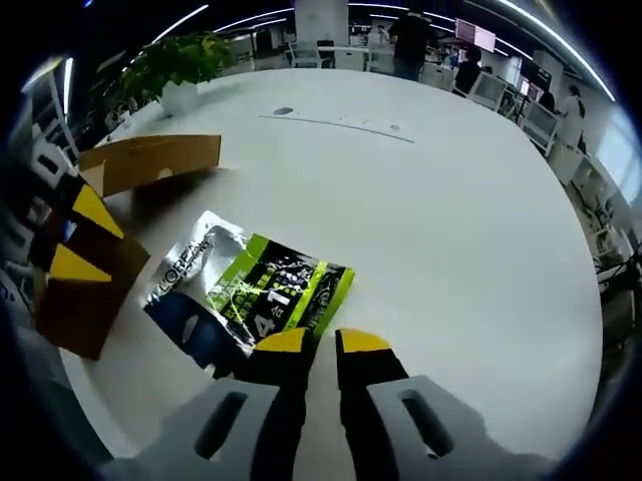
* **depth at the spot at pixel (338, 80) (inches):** 21.0
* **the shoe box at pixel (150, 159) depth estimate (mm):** 135
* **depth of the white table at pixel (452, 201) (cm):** 20.3
